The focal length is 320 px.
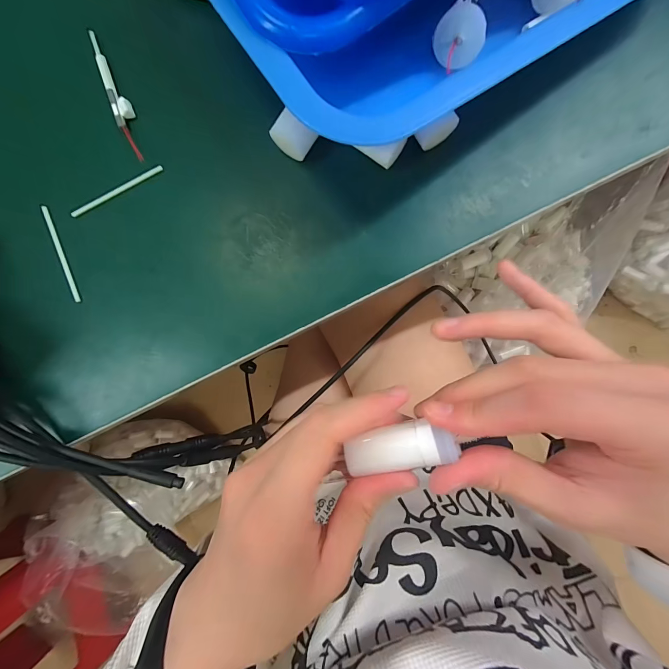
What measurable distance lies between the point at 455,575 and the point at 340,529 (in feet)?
0.596

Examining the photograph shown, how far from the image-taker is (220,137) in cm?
19.1

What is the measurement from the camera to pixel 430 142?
0.163 m

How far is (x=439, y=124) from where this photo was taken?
157 mm

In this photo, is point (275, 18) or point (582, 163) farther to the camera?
point (582, 163)

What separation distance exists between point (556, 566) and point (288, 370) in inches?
12.55

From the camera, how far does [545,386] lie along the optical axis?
113 millimetres

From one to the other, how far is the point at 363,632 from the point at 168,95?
1.245 feet

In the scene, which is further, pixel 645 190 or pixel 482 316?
pixel 645 190

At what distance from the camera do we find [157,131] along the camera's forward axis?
0.607 ft

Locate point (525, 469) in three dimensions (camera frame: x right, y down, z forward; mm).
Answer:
(76, 54, 126)

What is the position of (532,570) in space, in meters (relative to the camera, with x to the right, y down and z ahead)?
(0.165, 0.198, 0.264)

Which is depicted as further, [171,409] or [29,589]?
[171,409]

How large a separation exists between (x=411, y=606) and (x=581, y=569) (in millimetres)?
143

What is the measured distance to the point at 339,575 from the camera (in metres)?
0.129

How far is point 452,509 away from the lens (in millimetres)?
293

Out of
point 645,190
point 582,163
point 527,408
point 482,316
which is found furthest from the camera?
point 645,190

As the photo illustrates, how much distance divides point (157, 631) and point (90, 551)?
2.829 feet

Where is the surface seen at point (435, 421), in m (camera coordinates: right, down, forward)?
(0.041, 0.035, 0.128)

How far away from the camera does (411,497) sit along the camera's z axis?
29.9 cm

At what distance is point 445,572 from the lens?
25.0 centimetres

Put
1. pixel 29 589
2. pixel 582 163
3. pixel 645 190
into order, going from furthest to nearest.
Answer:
pixel 29 589, pixel 645 190, pixel 582 163

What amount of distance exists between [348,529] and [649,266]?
2.773 feet
